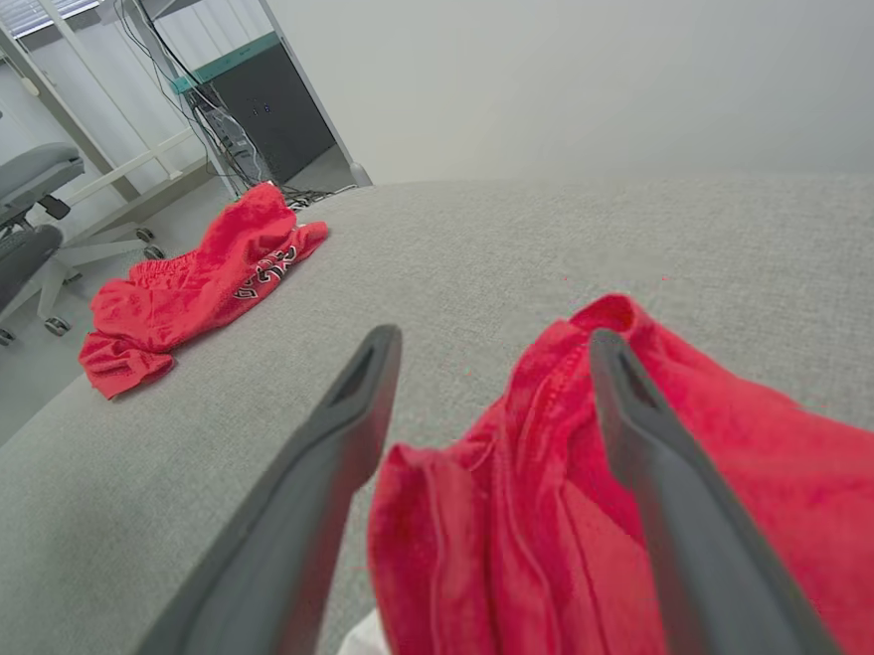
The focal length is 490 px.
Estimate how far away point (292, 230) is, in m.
0.440
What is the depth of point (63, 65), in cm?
276.6
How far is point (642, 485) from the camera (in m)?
0.077
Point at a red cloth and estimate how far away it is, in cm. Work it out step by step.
Pixel: (182, 296)
Endpoints: (84, 367), (291, 210)
Span in pixels = √((291 − 84)² + (367 − 210)²) = 260 px
Physical span ≈ 22.1 cm
Depth = focal length × physical span ÷ span in pixels = 490 × 22.1 ÷ 260 = 41.6 cm
